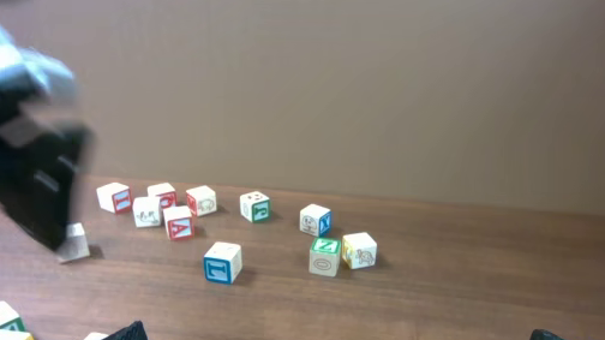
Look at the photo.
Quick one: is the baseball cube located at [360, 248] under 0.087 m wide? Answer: yes
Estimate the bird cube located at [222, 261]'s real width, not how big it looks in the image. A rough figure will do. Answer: Probably around 0.04 m.
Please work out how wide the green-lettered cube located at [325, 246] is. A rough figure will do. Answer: It measures about 0.03 m.
